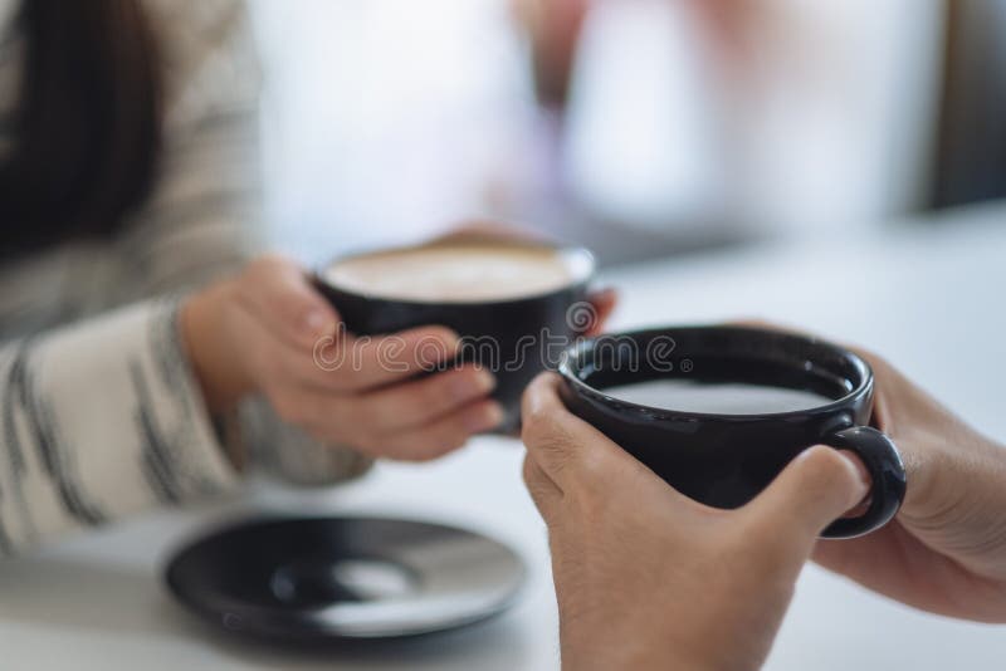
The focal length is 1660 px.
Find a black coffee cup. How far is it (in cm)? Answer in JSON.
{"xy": [735, 437], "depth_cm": 51.2}
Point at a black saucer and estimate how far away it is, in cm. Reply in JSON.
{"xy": [343, 578], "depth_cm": 69.5}
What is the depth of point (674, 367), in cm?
58.5
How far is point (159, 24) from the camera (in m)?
0.882
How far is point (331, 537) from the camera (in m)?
0.725
